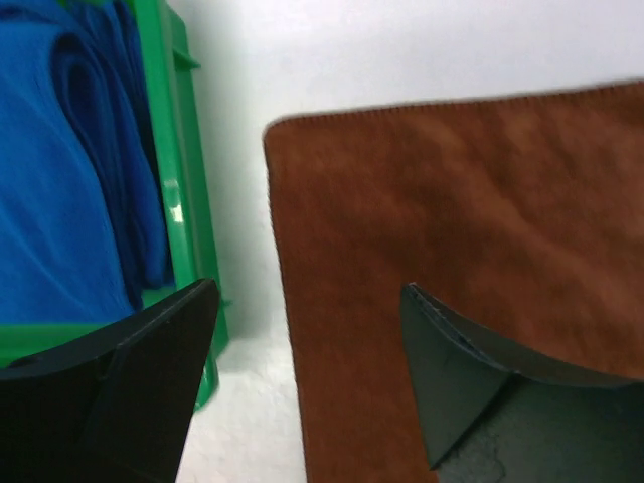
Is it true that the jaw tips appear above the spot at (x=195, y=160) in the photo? no
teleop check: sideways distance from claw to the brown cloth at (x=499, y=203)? right 10.7 cm
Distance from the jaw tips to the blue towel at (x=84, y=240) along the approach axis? 4.6 cm
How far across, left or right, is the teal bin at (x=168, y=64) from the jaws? left 7.3 cm
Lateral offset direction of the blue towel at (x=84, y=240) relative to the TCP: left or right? left
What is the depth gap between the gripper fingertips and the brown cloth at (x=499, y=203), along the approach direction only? 8.3 cm
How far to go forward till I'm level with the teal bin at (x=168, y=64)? 11.2 cm
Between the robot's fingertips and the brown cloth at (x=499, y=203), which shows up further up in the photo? the brown cloth at (x=499, y=203)
